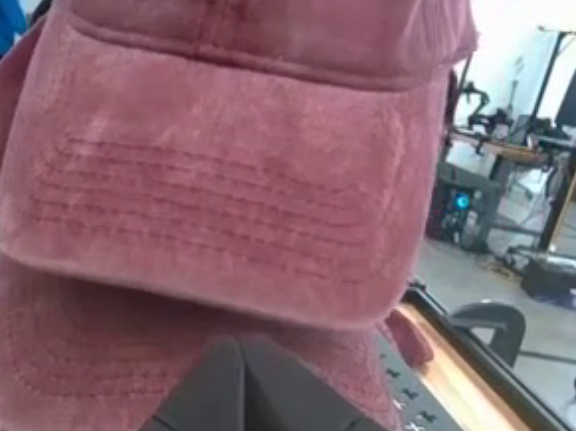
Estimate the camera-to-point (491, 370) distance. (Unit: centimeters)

64.4

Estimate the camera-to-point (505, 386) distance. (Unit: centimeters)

61.8

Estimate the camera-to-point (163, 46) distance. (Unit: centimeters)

17.0

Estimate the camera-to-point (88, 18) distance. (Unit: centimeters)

16.9

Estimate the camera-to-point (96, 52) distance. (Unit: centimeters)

16.9

